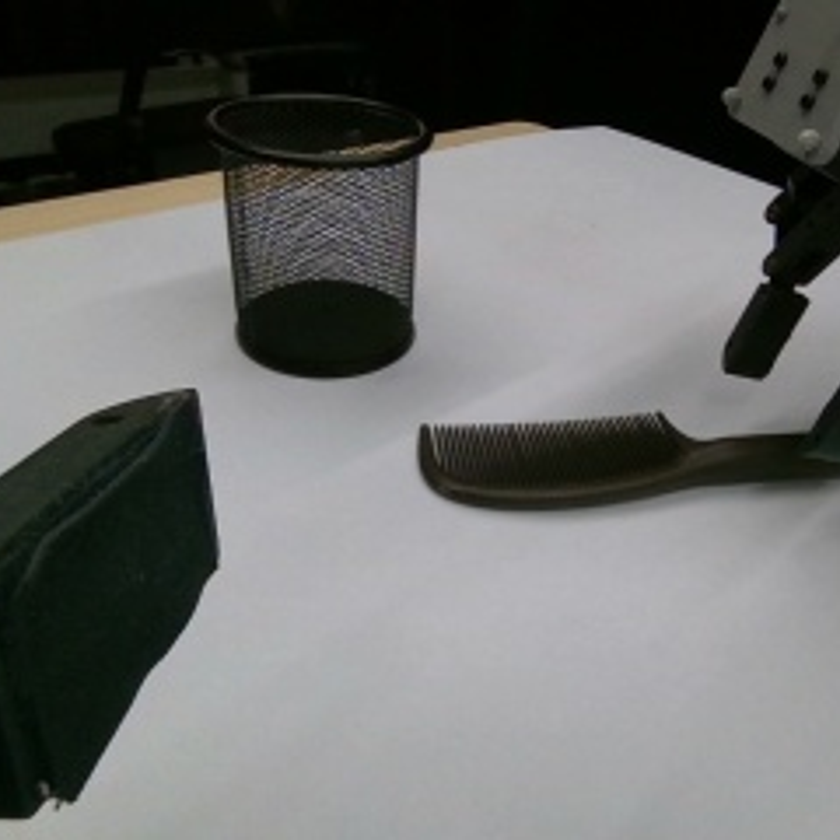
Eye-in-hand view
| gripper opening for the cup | 7.5 cm |
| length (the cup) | 12.5 cm |
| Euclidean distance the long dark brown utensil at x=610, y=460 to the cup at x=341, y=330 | 12.8 cm |
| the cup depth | 32.7 cm |
